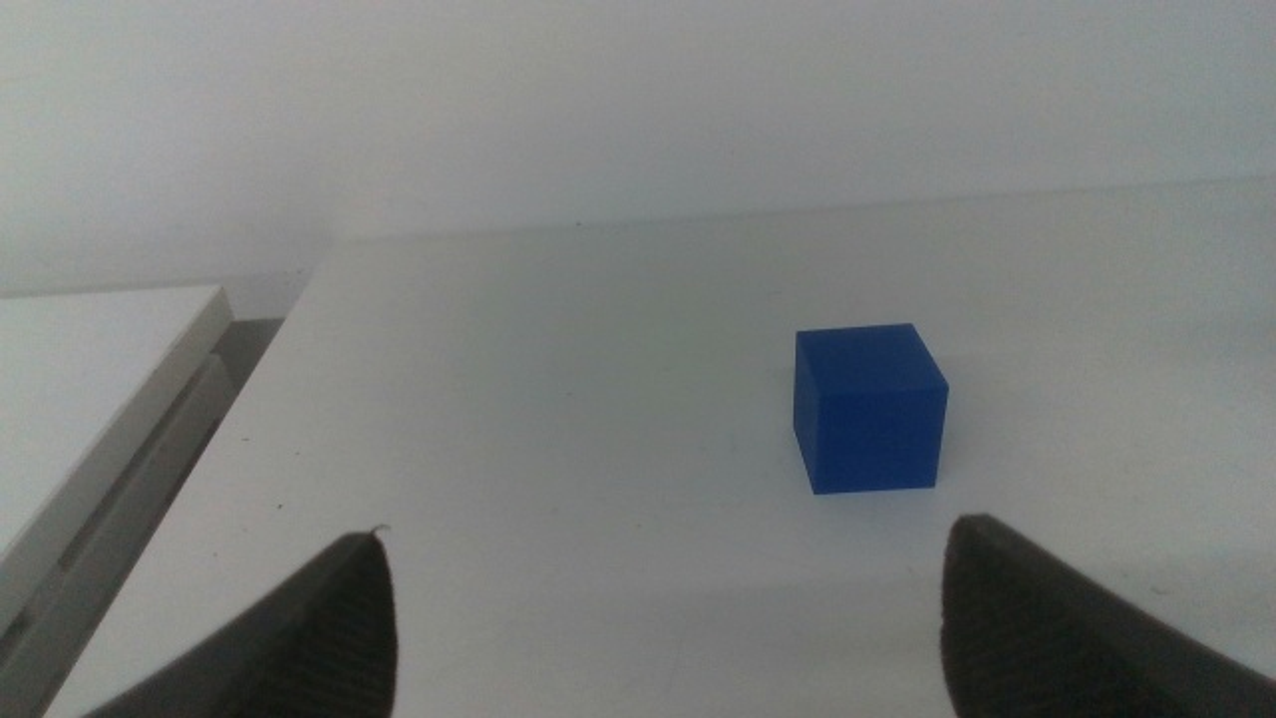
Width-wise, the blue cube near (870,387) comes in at 6.1 cm.
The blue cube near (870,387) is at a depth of 34.9 cm.
